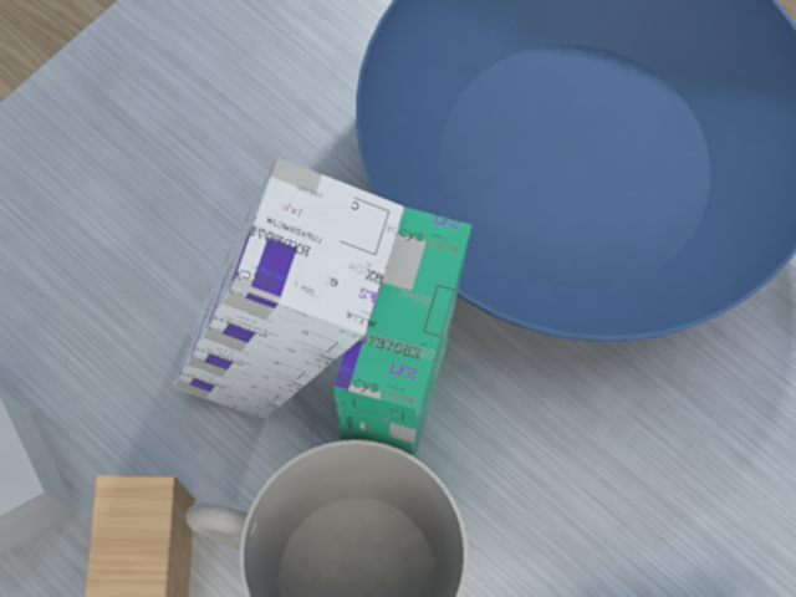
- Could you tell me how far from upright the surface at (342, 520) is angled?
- ~90°.
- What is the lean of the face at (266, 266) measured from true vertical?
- ~74°.
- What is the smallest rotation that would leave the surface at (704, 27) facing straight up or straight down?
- ~47°.
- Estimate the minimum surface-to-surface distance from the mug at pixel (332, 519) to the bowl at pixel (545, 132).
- ~0.08 metres.
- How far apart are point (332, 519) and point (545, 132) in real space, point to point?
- ~0.23 metres.
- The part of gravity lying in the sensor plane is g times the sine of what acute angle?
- ~19°.
